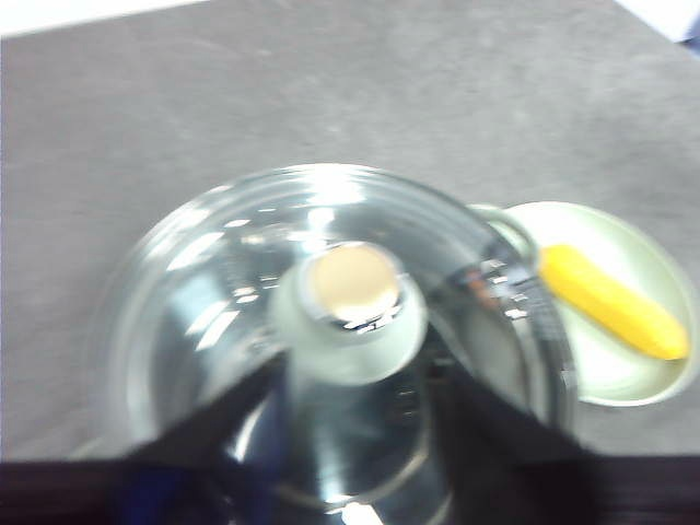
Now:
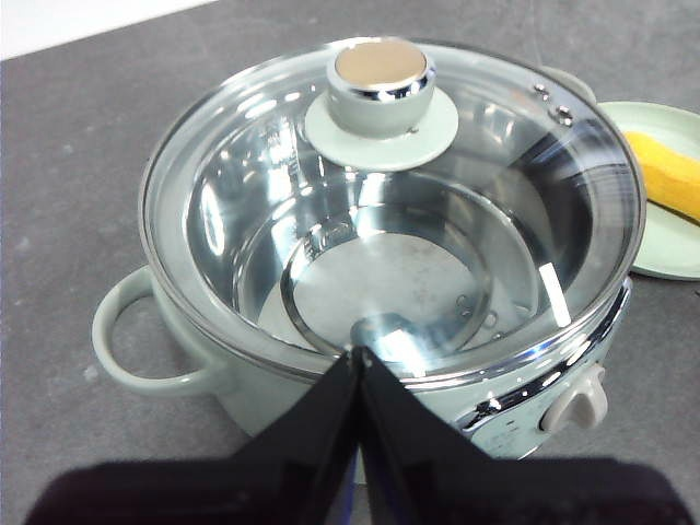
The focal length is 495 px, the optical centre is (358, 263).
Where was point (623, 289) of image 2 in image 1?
hidden
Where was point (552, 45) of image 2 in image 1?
[500, 118]
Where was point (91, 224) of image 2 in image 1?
[9, 292]
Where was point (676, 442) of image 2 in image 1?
out of view
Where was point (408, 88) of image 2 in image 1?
[381, 317]
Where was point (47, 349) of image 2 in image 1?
out of view
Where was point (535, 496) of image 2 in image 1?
on the gripper
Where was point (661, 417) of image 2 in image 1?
out of view
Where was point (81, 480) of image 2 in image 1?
on the gripper
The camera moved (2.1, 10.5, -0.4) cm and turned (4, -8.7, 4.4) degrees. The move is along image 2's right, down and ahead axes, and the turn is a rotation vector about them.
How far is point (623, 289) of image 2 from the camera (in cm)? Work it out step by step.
Same point in image 1: hidden, so can't triangulate
Estimated depth ≈ 22.6 cm
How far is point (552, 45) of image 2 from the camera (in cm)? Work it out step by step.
Same point in image 1: (500, 118)
Lens distortion: small
Without the rotation = (500, 118) rotated by (-4, 8.7, -4.4) degrees = (571, 134)
Parallax in y = 134 - 45 = 89 px
Pixels from centre = 134 - 263 = -129 px
Depth = (focal length · move down - pixels from centre · move ahead) / parallax = (495 · 10.5 - (-129) · (-0.4)) / 89 = (5197.5 - 51.6) / 89 = 5145.9 / 89 = 57.8 cm
